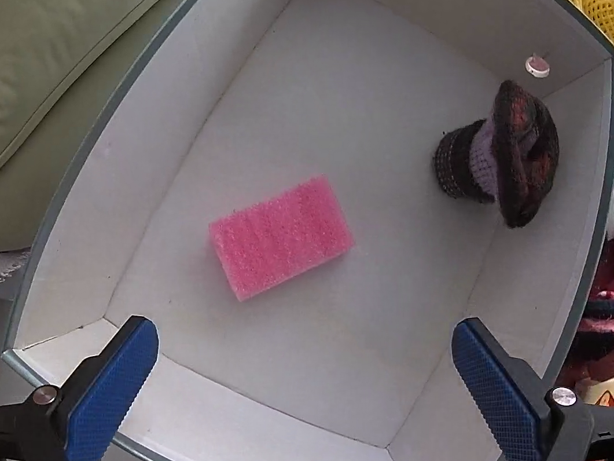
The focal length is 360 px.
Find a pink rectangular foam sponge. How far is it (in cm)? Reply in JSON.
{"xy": [280, 237], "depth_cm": 18.1}
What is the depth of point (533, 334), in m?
0.137
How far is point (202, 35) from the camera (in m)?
0.135
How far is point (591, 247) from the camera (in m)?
0.124
